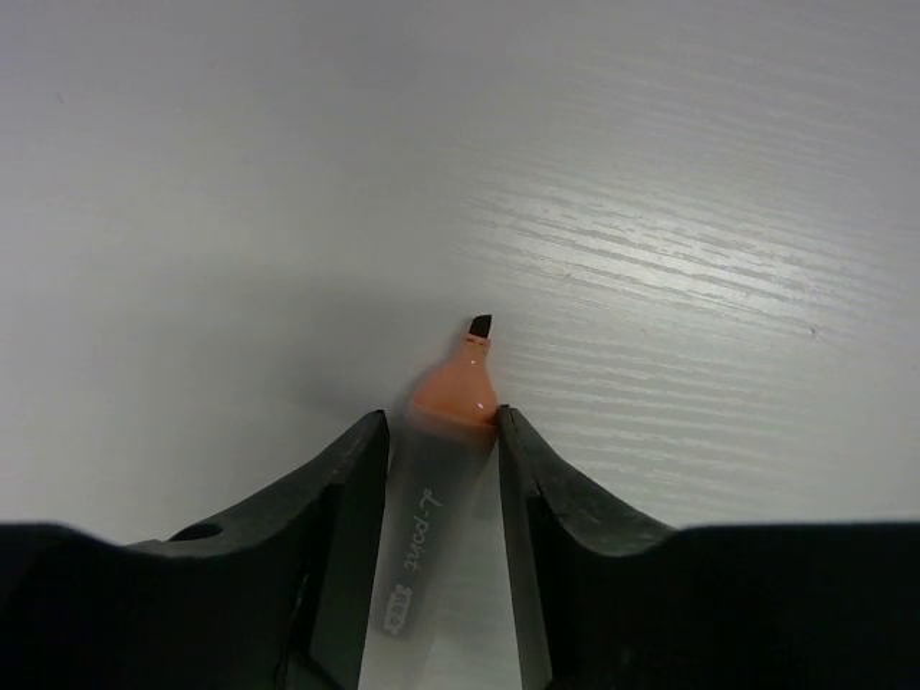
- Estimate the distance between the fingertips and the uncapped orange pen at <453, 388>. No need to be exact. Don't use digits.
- Eleven millimetres.
